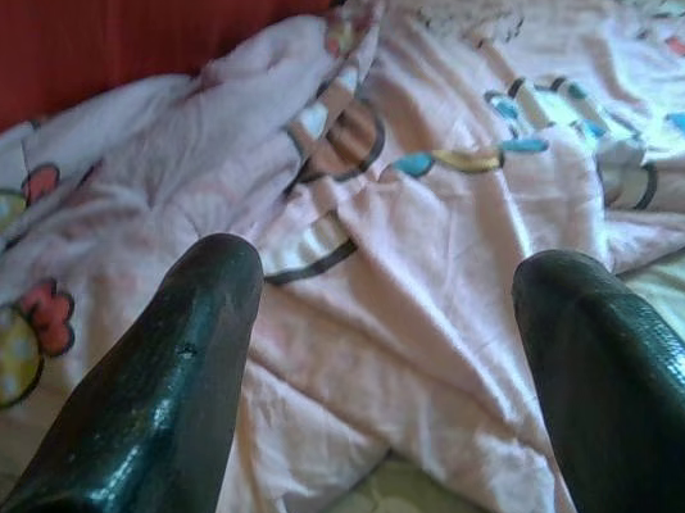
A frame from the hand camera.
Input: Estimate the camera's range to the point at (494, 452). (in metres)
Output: Roughly 0.328 metres.
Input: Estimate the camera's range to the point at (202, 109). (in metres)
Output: Roughly 0.431 metres.
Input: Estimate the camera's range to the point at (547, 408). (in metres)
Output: Roughly 0.092 metres.
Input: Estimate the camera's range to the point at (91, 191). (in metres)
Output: Roughly 0.392 metres.
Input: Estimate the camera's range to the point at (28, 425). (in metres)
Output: Roughly 0.337 metres.
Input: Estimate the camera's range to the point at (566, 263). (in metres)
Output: Roughly 0.090 metres.
